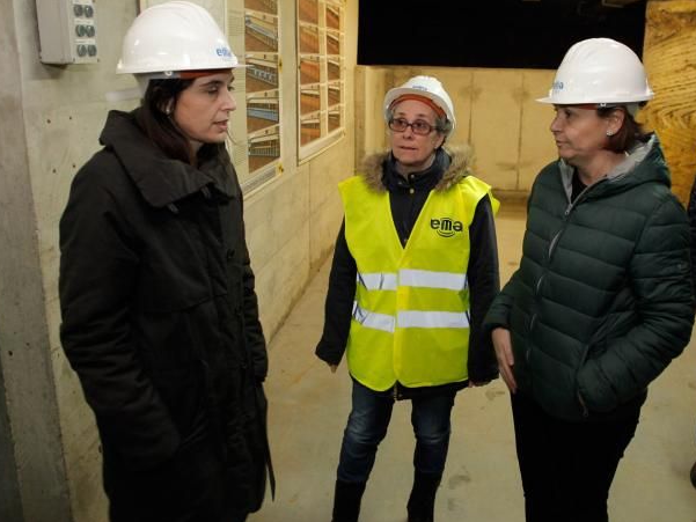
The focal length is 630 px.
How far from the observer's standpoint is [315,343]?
3.93m

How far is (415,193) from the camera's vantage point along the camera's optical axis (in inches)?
75.5

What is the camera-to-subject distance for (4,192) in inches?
67.3

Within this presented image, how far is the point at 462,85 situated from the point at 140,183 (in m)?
6.97

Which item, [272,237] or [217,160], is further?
[272,237]

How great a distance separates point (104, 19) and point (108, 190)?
0.91m

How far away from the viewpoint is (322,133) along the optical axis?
15.8 ft

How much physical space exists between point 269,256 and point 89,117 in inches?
72.7

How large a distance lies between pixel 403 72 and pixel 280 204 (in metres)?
4.28

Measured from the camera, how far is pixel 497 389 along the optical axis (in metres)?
3.36

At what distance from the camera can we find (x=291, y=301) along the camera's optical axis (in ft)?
14.4

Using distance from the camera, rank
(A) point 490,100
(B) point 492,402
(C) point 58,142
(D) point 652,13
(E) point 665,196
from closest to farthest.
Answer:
(E) point 665,196 < (C) point 58,142 < (B) point 492,402 < (D) point 652,13 < (A) point 490,100

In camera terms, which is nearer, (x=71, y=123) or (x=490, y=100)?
(x=71, y=123)

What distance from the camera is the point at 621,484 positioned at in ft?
8.40

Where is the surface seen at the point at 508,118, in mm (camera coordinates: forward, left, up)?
(7679, -2030, 1795)

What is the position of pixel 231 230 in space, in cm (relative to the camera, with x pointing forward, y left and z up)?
(153, 27, 7)

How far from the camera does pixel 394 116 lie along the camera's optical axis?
6.05 ft

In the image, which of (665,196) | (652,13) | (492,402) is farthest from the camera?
(652,13)

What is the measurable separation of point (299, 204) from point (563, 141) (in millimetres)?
2903

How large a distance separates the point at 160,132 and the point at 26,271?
666mm

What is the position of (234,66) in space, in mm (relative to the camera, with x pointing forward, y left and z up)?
(1480, 256, 450)

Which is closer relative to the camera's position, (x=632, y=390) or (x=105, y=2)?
(x=632, y=390)

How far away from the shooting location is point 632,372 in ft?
4.61
